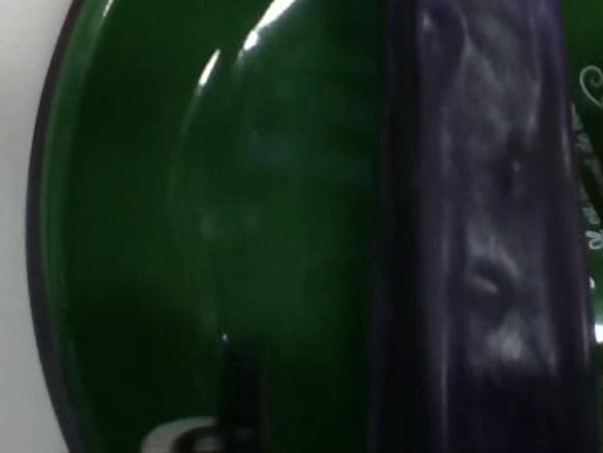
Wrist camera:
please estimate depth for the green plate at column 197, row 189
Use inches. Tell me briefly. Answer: Along the camera's viewing axis, the green plate at column 197, row 189 is 8.6 in out.
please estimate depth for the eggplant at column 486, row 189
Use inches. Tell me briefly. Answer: Along the camera's viewing axis, the eggplant at column 486, row 189 is 6.9 in out.
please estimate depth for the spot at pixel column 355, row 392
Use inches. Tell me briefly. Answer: Along the camera's viewing axis, the spot at pixel column 355, row 392 is 8.6 in out.
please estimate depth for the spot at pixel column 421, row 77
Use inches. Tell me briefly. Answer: Along the camera's viewing axis, the spot at pixel column 421, row 77 is 7.0 in out.
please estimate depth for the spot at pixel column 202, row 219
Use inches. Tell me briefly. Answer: Along the camera's viewing axis, the spot at pixel column 202, row 219 is 8.6 in out.
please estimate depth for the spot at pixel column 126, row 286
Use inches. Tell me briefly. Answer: Along the camera's viewing axis, the spot at pixel column 126, row 286 is 8.2 in out.
